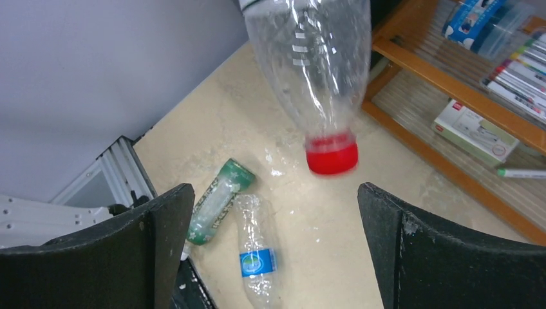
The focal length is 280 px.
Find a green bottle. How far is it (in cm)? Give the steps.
Position in the image: (219, 200)
Edges: (188, 241), (243, 166)
Size in pixels = sqrt((243 - 188)^2 + (241 - 166)^2) = 93 px
Actual size: about 17.4 cm
Distance = focal length * actual size / size in pixels = 280 * 17.4 / 93 = 52.4 cm
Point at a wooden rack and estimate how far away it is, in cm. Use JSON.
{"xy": [451, 71], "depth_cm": 37.3}
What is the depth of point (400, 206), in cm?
10.5
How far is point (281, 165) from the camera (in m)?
0.57
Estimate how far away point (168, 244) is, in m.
0.12
